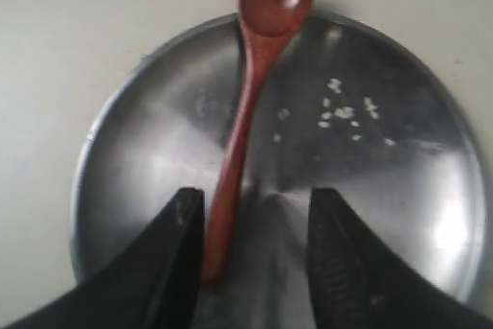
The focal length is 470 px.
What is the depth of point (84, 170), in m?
0.23
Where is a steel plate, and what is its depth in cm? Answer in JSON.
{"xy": [354, 117], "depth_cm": 25.7}
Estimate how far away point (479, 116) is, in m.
0.26
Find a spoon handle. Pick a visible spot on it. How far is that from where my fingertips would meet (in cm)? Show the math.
Where the fingertips would meet: at (258, 221), depth ≈ 12.0 cm
Spoon handle: at (222, 213), depth ≈ 22.2 cm
Ahead = object depth - fingertip depth = 22.2 - 12.0 = 10.2 cm
Right of the fingertips ≈ -1.8 cm
Down from the fingertips ≈ 2.3 cm
Straight-line distance = sqrt(ahead^2 + right^2 + down^2) = sqrt(10.2^2 + (-1.8)^2 + 2.3^2) = 10.6 cm
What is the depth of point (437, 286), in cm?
22.5
